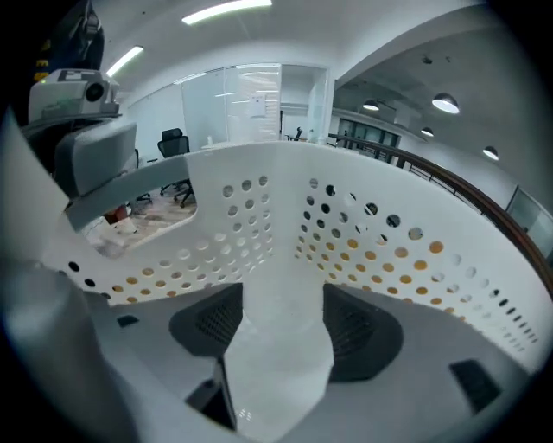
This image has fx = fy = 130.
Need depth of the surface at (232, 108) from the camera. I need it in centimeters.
203.1cm
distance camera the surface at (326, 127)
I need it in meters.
2.237m
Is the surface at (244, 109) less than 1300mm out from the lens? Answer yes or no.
no
